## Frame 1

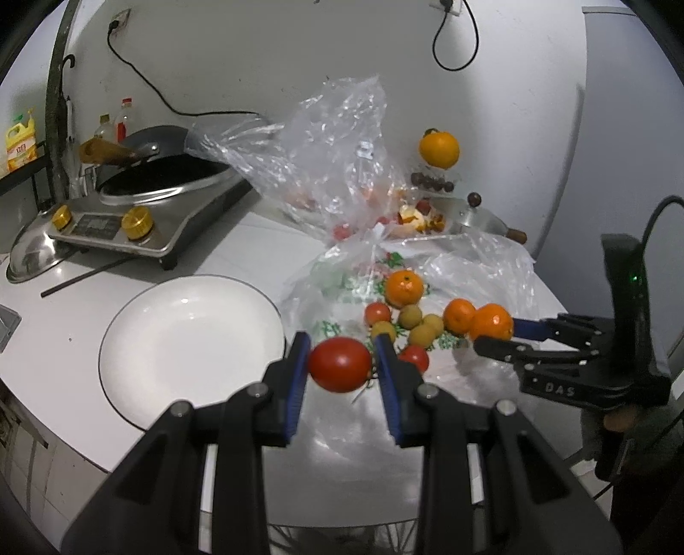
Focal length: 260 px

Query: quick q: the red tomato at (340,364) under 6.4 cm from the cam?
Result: no
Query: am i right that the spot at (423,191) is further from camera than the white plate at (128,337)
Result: yes
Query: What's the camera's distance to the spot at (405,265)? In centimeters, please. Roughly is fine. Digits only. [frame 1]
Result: 33
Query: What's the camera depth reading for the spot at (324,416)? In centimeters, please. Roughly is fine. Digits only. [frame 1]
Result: 18
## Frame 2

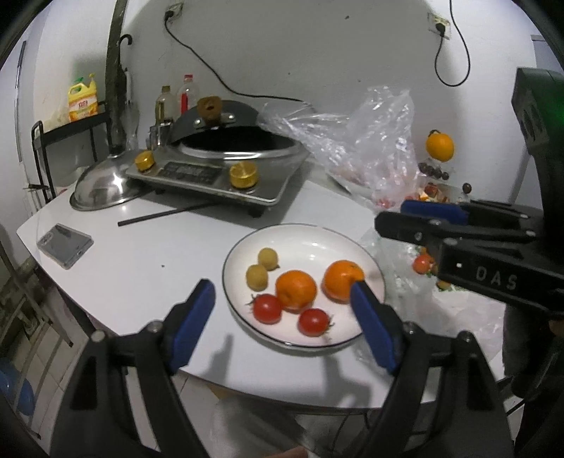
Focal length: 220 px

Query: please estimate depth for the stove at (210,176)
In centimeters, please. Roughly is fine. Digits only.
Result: 32
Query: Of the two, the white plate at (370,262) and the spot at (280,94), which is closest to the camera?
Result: white plate at (370,262)
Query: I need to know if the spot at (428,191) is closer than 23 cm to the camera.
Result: no
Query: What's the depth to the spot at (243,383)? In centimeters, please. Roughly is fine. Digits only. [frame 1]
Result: 19
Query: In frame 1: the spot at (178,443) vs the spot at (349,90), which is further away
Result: spot at (349,90)
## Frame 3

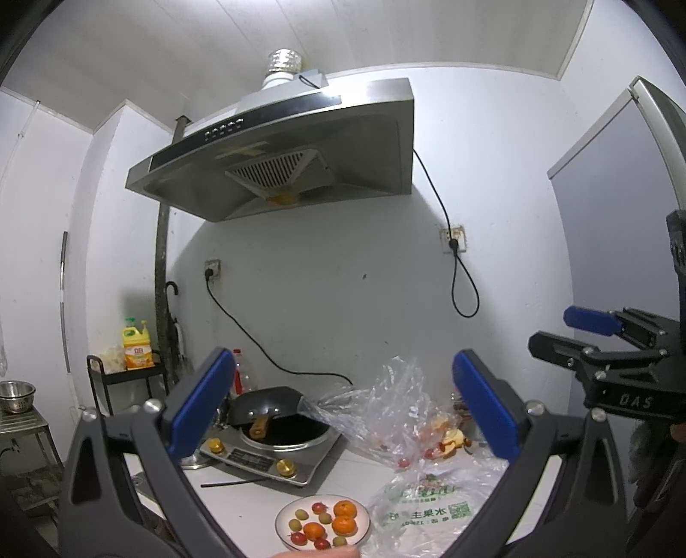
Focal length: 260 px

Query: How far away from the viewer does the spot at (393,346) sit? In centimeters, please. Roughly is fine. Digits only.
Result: 89
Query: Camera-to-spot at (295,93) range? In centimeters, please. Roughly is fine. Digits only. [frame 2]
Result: 60
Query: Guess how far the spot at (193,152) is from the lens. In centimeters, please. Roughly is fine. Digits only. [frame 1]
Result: 39
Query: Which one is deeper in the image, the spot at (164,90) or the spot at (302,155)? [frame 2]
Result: spot at (164,90)
